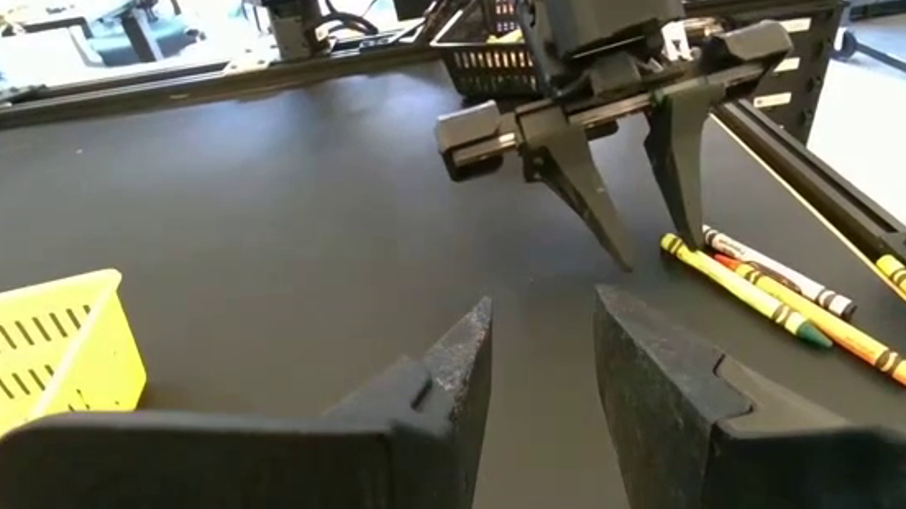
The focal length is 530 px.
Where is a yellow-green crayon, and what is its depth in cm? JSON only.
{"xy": [755, 298], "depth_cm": 23.6}
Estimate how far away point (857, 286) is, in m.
0.246
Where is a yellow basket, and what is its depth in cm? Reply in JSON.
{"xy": [43, 347], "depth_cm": 23.4}
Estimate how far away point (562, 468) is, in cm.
19.3
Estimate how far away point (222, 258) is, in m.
0.326
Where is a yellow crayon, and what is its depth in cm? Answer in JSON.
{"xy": [849, 337], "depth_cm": 21.1}
